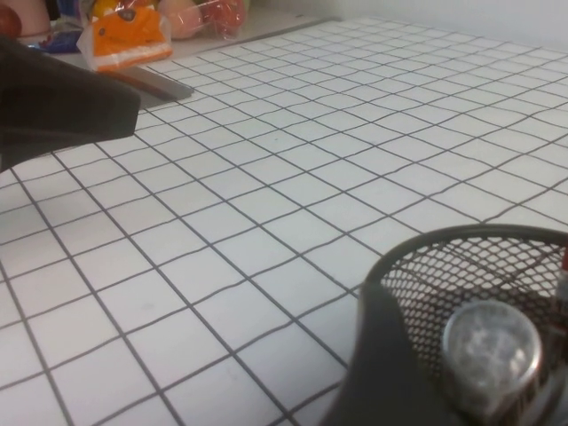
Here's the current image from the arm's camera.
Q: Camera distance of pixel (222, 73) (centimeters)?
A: 74.9 centimeters
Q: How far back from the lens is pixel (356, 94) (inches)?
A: 24.9 inches
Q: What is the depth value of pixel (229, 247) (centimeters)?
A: 36.3 centimeters
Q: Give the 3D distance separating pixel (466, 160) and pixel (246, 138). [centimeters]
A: 20.9 centimeters
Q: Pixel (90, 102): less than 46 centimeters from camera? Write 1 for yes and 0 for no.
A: 1
